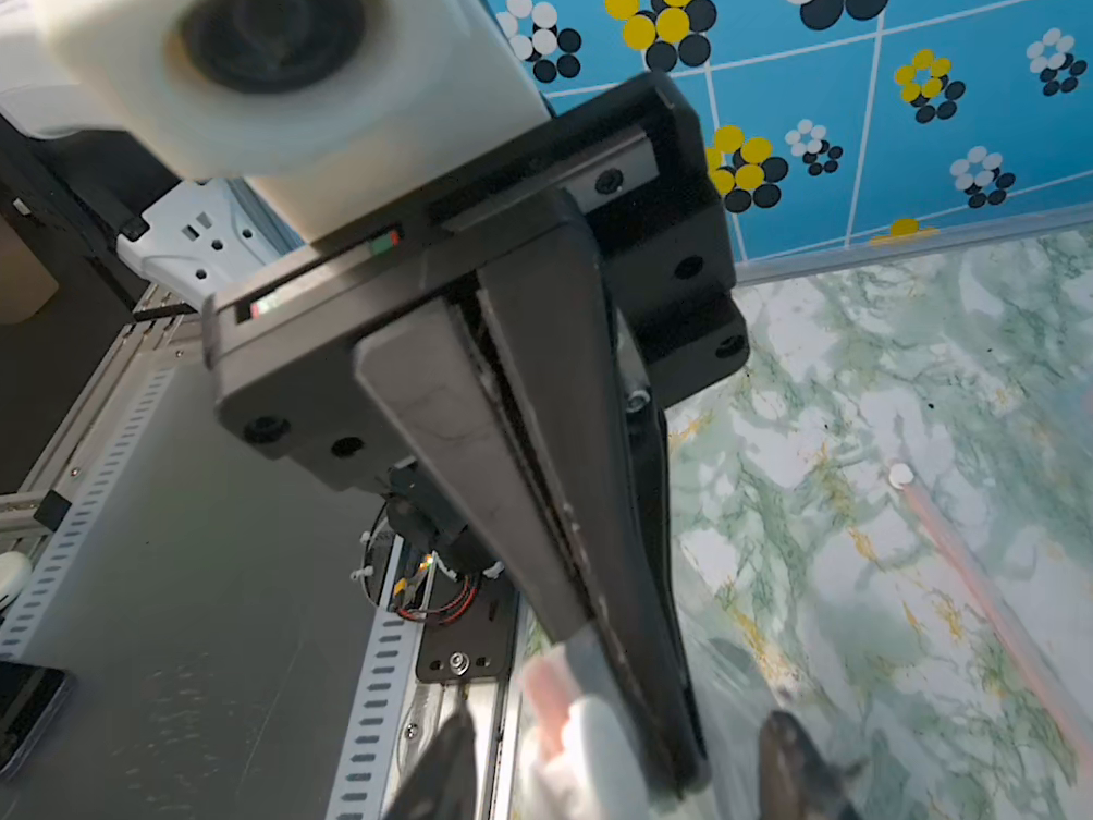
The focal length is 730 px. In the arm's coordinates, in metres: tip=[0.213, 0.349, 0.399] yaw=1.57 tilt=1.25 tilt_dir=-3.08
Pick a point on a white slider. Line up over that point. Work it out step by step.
White slider: pixel (584, 785)
Spot straight below the gripper: (603, 754)
Gap right in the image ~ -0.001 m
Gap up in the image ~ -0.005 m
Image right, in the arm's axes = (cos(yaw), sin(yaw)) = (cos(1.57), sin(1.57)) = (0.001, 1.000)
Image up, in the arm's axes = (-sin(yaw), cos(yaw)) = (-1.000, 0.001)
Move = gap right * image right + gap up * image up = -0.001 * (0.001, 1.000) + (-0.005) * (-1.000, 0.001) = (0.005, -0.001) m
Target = tip + move = (0.213, 0.349) + (0.005, -0.001) = (0.218, 0.348) m
Distance to move = sqrt(0.005**2 + (-0.001)**2) = 0.005 m
Already lined up (within 0.02 m)? 0.005 < 0.02, so yes
